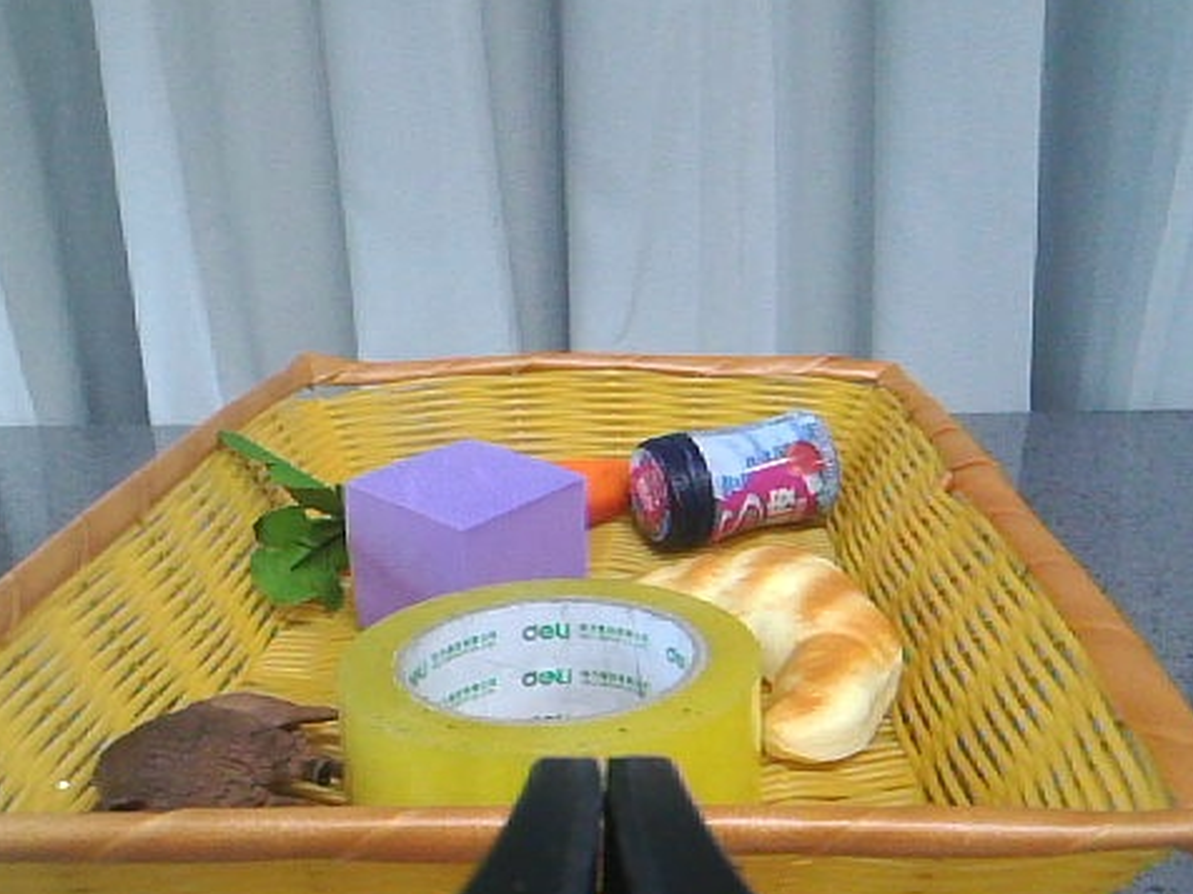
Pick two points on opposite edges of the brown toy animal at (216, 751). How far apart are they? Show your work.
Physical size ≈ 5.3 cm
Opposite edges: (100, 756), (313, 747)
Size in the image = √((313 − 100)² + (756 − 747)²) = 213 px
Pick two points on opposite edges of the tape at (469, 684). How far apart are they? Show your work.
Physical size ≈ 10.0 cm
Opposite edges: (342, 693), (758, 690)
Size in the image = √((758 − 342)² + (693 − 690)²) = 416 px
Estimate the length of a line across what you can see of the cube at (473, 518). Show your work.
Physical size ≈ 8.2 cm
Opposite edges: (349, 547), (584, 494)
Size in the image = √((584 − 349)² + (547 − 494)²) = 241 px
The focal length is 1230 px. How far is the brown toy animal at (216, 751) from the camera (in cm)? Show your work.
Distance from the camera = focal length × physical size / size in the image = 1230 × 5.3 / 213 = 30.6 cm
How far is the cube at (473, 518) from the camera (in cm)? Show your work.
Distance from the camera = focal length × physical size / size in the image = 1230 × 8.2 / 241 = 41.9 cm
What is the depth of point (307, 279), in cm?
71.8
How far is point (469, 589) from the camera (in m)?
0.359
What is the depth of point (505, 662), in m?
0.354
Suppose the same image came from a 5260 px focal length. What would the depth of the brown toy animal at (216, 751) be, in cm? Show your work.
Distance from the camera = focal length × physical size / size in the image = 5260 × 5.3 / 213 = 130.9 cm
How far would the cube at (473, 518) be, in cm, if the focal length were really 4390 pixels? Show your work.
Distance from the camera = focal length × physical size / size in the image = 4390 × 8.2 / 241 = 149.4 cm
